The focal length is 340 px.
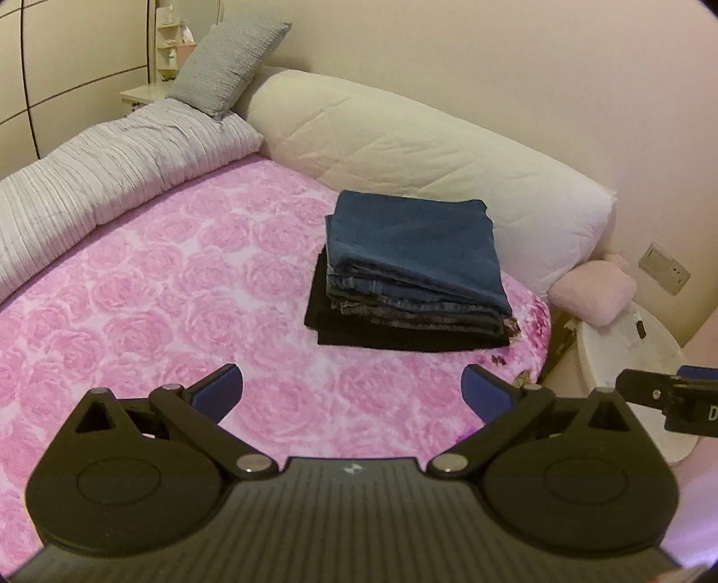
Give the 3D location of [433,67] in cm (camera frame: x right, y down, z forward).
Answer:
(22.8, -69.0, 81.0)

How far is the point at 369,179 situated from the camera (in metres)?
0.879

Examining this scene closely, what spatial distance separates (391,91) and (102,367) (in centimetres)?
108.4

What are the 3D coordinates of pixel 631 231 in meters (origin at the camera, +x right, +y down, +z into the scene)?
(0.784, -0.186, 0.699)

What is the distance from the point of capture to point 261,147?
1.055 metres

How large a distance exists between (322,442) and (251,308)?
0.958ft

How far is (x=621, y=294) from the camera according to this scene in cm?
63.1

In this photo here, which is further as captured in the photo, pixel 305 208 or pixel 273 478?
pixel 305 208

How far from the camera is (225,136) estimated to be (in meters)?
0.917

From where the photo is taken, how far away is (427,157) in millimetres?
780

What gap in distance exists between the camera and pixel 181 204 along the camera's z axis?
2.728ft

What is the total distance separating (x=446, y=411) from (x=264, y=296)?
0.402 metres

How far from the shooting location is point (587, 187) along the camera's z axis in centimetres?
64.1

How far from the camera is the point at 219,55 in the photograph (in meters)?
0.889

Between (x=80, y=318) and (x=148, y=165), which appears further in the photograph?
(x=148, y=165)

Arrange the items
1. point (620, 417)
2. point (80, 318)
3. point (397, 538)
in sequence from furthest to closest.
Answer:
point (80, 318)
point (620, 417)
point (397, 538)

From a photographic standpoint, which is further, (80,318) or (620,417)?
(80,318)

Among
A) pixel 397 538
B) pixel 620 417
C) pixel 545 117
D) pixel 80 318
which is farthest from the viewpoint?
pixel 545 117

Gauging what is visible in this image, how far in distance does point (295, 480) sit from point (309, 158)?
1029 mm

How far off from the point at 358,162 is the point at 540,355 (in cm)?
68.0

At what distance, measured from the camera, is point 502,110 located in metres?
0.769

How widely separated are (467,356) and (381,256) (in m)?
0.246

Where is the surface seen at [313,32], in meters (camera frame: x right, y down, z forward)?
(-0.163, -0.975, 0.940)
